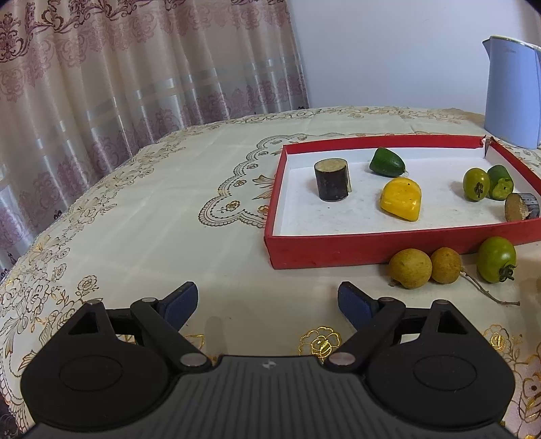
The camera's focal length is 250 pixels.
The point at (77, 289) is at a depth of 21.1 cm.
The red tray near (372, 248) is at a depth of 16.5 cm.
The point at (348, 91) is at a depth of 112.8 cm.
